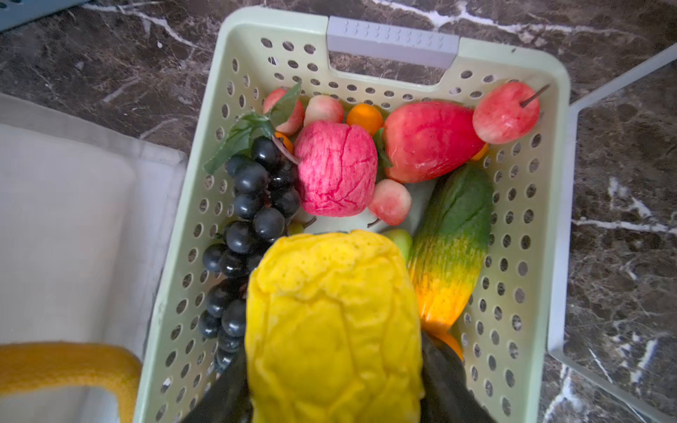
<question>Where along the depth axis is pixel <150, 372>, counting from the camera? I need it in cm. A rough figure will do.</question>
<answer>13 centimetres</answer>
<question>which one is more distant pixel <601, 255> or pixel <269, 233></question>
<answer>pixel <601, 255></answer>
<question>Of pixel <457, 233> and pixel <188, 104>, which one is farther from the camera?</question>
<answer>pixel <188, 104></answer>
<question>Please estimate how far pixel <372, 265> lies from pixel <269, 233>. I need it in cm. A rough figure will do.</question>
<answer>8 centimetres</answer>
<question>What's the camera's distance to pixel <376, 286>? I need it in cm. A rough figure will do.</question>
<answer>7 centimetres</answer>
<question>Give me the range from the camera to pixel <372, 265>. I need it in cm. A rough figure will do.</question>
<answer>7 centimetres</answer>
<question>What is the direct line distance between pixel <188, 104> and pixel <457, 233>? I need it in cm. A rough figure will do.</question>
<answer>26 centimetres</answer>
